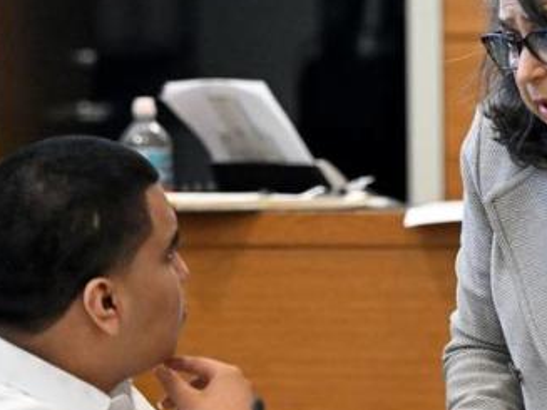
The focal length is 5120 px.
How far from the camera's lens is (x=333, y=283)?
9.24 m

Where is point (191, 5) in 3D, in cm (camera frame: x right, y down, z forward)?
(-22, -54, 1385)

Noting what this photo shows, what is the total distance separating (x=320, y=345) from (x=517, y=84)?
3317 mm

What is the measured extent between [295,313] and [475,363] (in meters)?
3.04

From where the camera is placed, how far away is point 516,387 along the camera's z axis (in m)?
6.18

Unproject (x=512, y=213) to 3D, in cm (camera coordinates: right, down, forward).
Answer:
(28, 1, 609)

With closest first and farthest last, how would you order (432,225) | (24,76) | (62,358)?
(62,358)
(432,225)
(24,76)

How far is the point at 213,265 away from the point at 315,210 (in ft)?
0.69

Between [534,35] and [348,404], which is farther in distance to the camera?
[348,404]

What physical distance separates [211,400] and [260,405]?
127cm

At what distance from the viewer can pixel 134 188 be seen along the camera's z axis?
5255mm

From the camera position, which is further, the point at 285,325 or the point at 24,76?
the point at 24,76

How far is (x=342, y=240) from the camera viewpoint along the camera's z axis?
921 cm

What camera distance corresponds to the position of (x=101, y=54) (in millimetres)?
13876

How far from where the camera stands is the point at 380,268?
9193mm

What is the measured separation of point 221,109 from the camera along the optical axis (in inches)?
378

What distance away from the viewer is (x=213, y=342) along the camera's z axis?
930cm

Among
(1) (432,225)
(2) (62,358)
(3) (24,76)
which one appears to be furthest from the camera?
(3) (24,76)

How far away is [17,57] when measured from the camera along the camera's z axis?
13264 millimetres

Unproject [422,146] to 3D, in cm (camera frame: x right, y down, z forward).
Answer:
(36, -14, 1234)

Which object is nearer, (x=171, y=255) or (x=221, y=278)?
(x=171, y=255)

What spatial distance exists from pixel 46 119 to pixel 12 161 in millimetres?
8424

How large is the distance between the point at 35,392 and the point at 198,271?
4.12 meters
